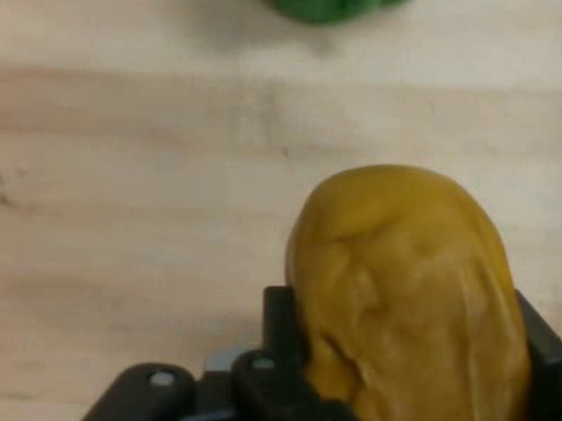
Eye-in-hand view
Is the yellow-brown potato at <410, 311> more in the foreground than the spot at <202, 194>?
Yes
Determine whether the spot at <310, 57> or the spot at <377, 184> is closer to the camera.
The spot at <377, 184>
